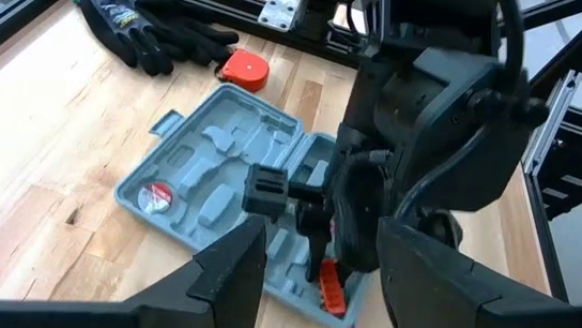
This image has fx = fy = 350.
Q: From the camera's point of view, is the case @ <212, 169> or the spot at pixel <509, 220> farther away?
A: spot at pixel <509, 220>
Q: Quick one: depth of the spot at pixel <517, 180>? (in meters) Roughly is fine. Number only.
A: 0.50
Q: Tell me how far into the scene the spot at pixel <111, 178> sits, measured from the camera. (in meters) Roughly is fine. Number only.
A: 0.36
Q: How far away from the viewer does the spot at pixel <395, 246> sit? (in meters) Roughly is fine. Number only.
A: 0.09
